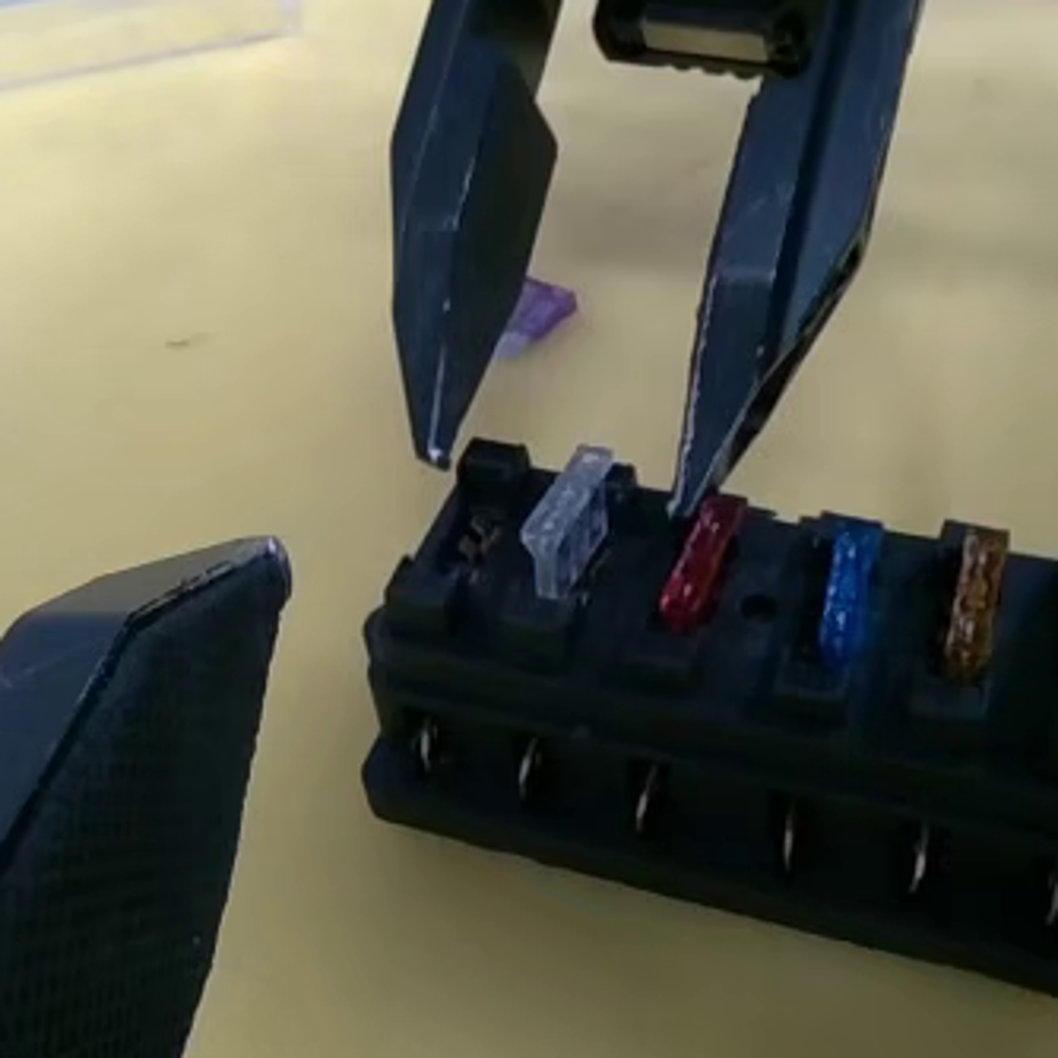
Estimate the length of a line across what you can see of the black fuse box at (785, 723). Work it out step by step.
Actual size ≈ 4.9 cm
Opposite edges: (737, 909), (838, 519)
Apparent size = sqrt((838 - 737)^2 + (909 - 519)^2) = 403 px
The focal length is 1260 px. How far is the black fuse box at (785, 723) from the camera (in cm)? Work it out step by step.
Depth = focal length * actual size / apparent size = 1260 * 4.9 / 403 = 15.3 cm
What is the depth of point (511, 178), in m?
0.173
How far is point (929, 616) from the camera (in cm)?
15.1
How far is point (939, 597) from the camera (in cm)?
15.1
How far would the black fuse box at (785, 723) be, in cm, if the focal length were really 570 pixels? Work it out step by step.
Depth = focal length * actual size / apparent size = 570 * 4.9 / 403 = 6.9 cm
